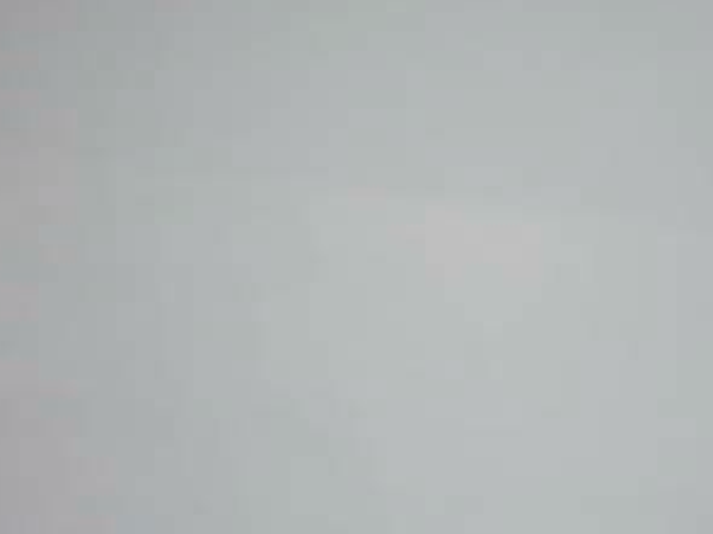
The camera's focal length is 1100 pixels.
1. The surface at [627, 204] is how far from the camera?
328 mm
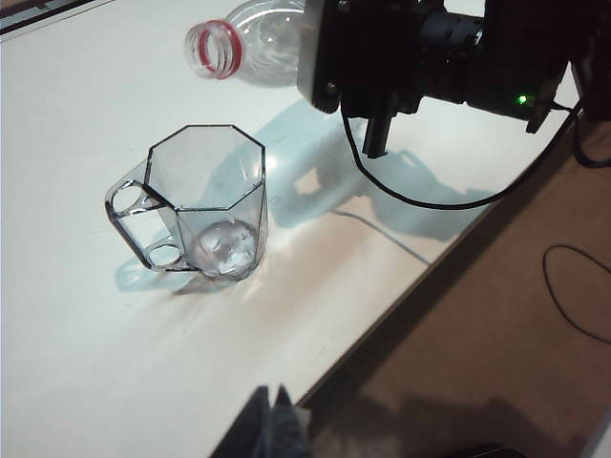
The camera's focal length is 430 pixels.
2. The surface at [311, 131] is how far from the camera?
455 mm
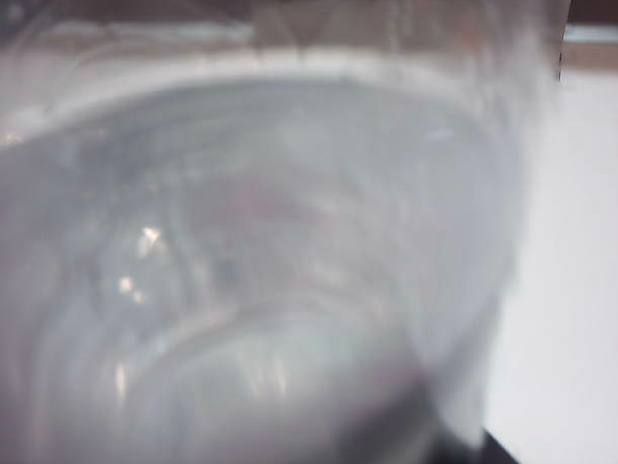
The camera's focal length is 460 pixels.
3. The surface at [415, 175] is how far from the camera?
305 mm
